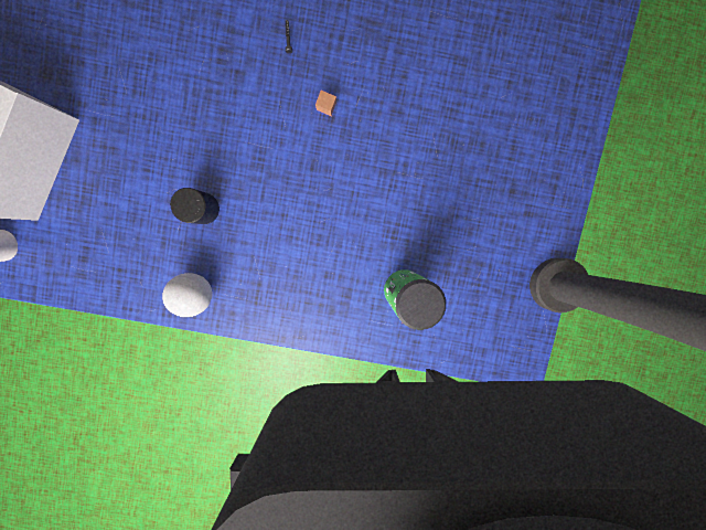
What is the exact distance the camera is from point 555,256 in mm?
503

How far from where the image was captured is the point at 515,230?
49.7cm

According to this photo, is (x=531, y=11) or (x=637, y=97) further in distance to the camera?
(x=637, y=97)

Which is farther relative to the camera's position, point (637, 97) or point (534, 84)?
point (637, 97)

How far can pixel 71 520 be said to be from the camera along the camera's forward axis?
1.205 m

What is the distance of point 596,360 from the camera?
46.99 inches

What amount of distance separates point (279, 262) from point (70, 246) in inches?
13.23

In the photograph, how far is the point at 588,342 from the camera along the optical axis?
3.891 ft

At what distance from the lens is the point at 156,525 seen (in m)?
1.215

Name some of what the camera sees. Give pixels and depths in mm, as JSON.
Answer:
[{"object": "cylinder", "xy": [194, 207], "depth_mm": 433}, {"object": "bolt", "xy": [288, 46], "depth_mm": 452}, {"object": "can", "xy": [415, 299], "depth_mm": 380}, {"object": "ball", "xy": [186, 295], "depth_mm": 431}, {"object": "block", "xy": [325, 103], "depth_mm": 453}]

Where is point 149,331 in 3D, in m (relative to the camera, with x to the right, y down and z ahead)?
(-0.774, 0.254, 1.142)

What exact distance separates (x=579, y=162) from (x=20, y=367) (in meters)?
1.847

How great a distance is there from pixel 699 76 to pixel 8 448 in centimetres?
297.4

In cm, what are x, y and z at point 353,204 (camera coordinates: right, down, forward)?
(0.1, -9.8, 48.7)

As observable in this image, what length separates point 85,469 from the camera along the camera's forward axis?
3.892ft

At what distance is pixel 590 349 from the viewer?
1.189 m

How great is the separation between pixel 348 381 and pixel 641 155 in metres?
1.401
